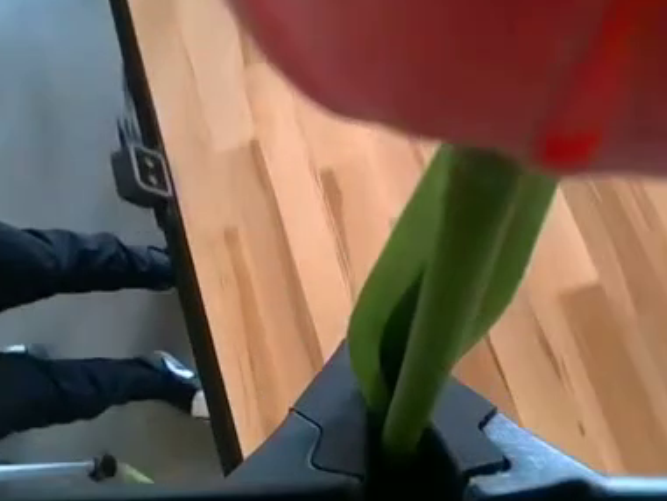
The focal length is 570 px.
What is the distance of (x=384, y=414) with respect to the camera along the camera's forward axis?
74 mm

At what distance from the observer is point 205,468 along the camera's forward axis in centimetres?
143.5

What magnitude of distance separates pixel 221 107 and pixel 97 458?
1308 millimetres

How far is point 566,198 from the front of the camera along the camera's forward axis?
43.1 centimetres

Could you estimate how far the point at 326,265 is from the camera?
1.588 feet

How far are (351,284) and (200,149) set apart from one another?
20.2 cm

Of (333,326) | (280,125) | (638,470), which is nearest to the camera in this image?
(638,470)

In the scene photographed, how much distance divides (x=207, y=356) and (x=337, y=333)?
12.3 cm

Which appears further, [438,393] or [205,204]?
[205,204]

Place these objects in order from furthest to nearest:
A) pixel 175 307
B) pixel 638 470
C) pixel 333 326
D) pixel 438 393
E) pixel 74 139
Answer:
pixel 74 139, pixel 175 307, pixel 333 326, pixel 638 470, pixel 438 393

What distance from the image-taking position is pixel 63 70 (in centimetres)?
178.8

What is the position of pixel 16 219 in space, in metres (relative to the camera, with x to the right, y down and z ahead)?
(-0.971, -0.094, 1.737)

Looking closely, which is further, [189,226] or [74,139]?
[74,139]

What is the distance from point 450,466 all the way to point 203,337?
0.47 meters

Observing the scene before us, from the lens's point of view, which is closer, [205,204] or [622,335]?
[622,335]

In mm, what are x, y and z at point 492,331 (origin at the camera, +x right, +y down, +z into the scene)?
(121, 62, 432)

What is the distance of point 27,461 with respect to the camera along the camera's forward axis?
1.59 m

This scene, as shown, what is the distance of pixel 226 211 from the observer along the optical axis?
0.52 m

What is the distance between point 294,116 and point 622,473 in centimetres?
38.5

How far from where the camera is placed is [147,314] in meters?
1.54

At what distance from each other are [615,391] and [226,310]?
31.8cm

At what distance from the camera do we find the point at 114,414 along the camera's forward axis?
1.54 metres

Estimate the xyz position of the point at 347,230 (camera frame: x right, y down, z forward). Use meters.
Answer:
(0.012, -0.017, 0.484)
